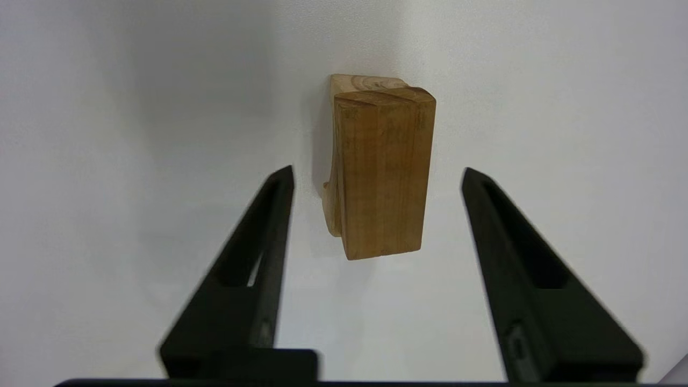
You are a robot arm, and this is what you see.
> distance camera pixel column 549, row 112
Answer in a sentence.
From where the picture was taken, pixel column 549, row 112 is about 8.8 inches away.
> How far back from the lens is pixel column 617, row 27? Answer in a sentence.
The image puts pixel column 617, row 27 at a depth of 8.1 inches.
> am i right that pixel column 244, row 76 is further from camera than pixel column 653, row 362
No
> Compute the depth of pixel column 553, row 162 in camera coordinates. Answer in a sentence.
The camera sees pixel column 553, row 162 at a depth of 9.7 inches.
